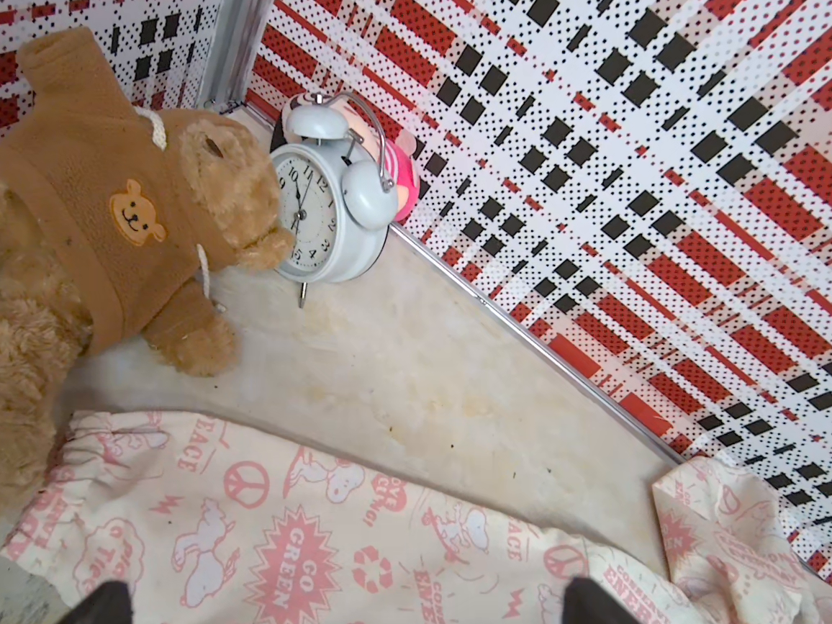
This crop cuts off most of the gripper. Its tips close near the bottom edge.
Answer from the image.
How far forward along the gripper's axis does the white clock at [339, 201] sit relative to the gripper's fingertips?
11.7 inches
